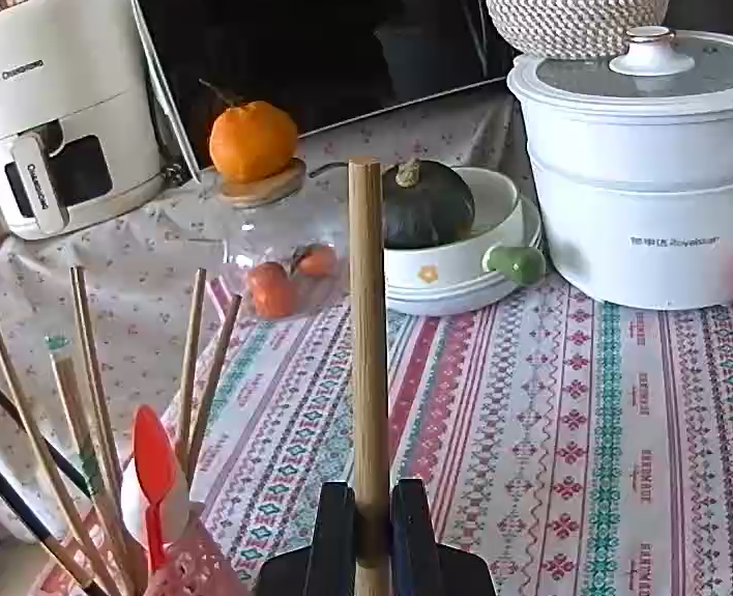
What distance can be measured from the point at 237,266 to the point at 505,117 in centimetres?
37.1

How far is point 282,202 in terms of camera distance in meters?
0.56

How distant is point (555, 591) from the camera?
306 millimetres

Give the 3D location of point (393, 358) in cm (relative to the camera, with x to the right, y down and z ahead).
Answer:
(2.2, 4.8, 50.8)

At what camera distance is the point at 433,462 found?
40.9 centimetres

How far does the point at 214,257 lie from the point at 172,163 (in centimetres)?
13.3

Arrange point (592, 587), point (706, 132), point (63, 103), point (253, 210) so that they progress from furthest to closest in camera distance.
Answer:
point (63, 103) → point (253, 210) → point (706, 132) → point (592, 587)

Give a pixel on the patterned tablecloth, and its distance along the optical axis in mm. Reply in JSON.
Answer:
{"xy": [632, 490], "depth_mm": 347}

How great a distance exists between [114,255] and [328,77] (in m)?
0.33

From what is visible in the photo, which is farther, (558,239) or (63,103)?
(63,103)

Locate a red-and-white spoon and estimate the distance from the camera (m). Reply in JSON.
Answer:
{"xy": [155, 470], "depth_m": 0.246}

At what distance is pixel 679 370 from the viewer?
0.41m

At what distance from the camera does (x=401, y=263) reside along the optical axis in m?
0.50

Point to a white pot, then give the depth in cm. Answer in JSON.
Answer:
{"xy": [652, 169], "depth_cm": 39.0}

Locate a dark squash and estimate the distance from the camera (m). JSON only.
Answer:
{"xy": [435, 221], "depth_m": 0.510}

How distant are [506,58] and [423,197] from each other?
26.7 centimetres

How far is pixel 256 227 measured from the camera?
57.1cm

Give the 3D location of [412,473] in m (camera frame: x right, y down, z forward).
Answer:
(0.030, 0.114, 0.406)

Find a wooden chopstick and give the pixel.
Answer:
(368, 335)

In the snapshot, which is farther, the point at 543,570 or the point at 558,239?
the point at 558,239

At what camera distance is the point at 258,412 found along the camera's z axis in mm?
495

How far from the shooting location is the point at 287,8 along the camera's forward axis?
59.9cm
